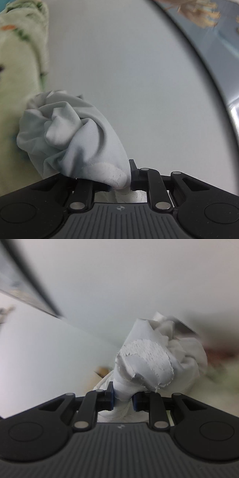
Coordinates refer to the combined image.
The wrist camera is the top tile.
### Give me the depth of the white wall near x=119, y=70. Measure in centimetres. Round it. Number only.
55

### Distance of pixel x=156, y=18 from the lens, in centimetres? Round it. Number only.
62

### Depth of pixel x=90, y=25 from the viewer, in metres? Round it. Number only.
0.64

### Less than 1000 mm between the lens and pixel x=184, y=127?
yes

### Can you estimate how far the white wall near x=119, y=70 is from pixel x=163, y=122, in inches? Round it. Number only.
10

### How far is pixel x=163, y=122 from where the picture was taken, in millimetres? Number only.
488

